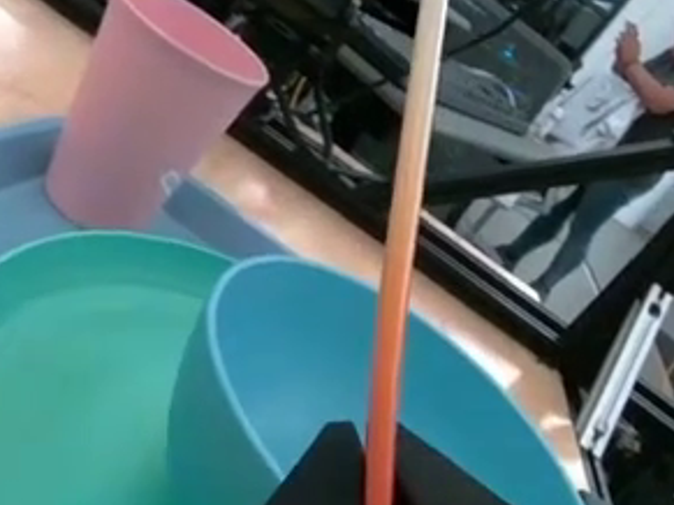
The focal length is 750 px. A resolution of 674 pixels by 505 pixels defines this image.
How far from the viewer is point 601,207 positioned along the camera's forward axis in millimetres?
3413

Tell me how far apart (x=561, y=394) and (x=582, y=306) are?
8.8cm

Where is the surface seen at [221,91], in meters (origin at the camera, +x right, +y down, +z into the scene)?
(-0.053, -0.072, 0.340)

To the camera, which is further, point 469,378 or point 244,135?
point 244,135

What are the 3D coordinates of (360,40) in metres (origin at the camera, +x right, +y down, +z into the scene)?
(0.024, -0.241, 0.887)

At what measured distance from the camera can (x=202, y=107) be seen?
34.3 cm

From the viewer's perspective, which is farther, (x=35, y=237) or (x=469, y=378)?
(x=35, y=237)

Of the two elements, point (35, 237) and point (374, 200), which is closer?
point (35, 237)

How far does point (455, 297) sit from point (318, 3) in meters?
0.26

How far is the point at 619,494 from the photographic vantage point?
26.57 inches

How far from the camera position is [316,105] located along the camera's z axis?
2.199ft

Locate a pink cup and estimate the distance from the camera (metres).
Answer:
(147,100), 0.336 metres

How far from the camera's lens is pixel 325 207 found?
2.088 ft

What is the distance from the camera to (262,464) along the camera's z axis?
17.7 centimetres

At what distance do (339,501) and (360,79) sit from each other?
0.83 meters

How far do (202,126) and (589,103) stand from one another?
11.237 feet

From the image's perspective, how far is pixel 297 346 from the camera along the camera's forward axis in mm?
284

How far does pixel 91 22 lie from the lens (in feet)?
2.03
